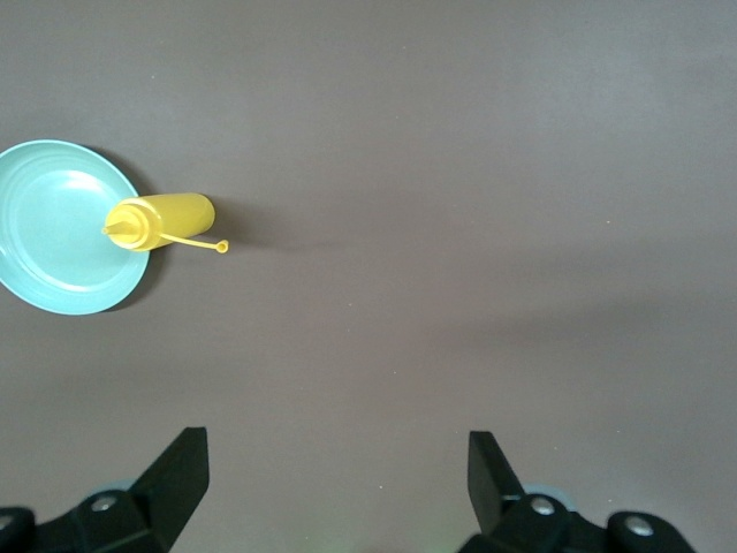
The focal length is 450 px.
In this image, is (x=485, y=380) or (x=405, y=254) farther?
(x=485, y=380)

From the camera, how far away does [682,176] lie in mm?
513

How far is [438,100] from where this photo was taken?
49.4 cm

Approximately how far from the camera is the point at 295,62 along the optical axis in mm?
484

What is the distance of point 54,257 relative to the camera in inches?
20.76

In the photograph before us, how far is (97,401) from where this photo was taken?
0.578 meters

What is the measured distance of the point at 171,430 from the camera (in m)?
0.588

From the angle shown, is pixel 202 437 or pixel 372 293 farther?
pixel 372 293

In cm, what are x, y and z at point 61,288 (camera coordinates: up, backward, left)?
(-1.2, -53.2, 37.3)

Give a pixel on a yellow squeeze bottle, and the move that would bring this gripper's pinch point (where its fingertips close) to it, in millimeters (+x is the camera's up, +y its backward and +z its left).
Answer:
[160,218], offset (113, -226, 175)

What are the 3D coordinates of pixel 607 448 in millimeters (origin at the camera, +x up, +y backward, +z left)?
(-228, -594, -317)

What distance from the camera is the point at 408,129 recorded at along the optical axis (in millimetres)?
500

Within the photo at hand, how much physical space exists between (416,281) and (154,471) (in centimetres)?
43.8

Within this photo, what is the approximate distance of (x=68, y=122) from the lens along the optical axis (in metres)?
0.499

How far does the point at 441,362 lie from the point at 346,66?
36.6 cm

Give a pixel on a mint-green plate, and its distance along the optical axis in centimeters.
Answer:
[52, 230], 52.0 centimeters

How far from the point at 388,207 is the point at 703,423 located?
505 millimetres

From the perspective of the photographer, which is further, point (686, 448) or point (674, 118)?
point (686, 448)

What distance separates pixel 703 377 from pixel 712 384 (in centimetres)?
1.7
